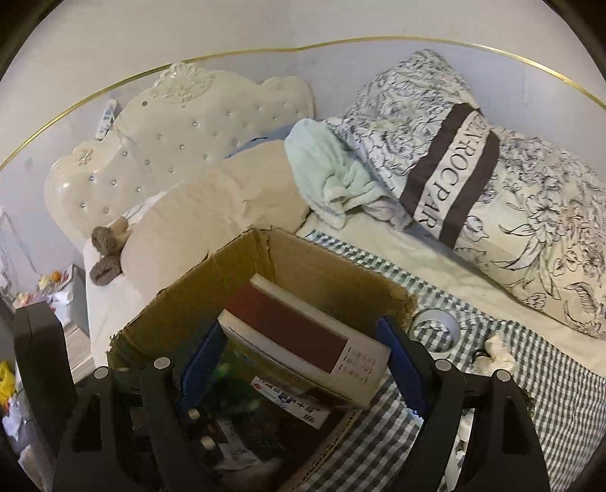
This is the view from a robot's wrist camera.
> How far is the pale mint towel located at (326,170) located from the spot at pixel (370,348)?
48.3 cm
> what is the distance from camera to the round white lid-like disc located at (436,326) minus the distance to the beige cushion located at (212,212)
-12.9 cm
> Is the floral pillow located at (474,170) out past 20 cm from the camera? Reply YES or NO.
YES
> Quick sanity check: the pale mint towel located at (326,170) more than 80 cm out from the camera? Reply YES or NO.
NO
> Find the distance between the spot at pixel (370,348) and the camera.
9.2 cm
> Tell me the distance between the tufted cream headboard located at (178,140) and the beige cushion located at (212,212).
71.1 cm
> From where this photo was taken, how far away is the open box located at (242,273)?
31.9 cm
